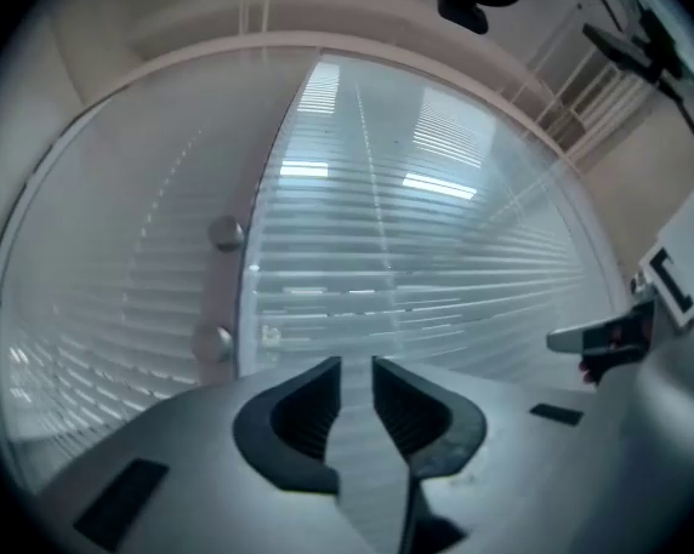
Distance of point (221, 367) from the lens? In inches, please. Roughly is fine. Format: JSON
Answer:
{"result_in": 5}
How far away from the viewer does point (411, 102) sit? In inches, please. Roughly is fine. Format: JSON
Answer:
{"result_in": 14}
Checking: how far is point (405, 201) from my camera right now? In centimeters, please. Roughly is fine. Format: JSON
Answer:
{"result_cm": 22}
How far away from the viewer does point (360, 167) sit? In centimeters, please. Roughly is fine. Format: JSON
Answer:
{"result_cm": 23}
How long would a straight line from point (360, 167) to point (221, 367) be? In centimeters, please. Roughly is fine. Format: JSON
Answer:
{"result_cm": 28}
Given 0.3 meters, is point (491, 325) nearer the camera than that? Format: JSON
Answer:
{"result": true}
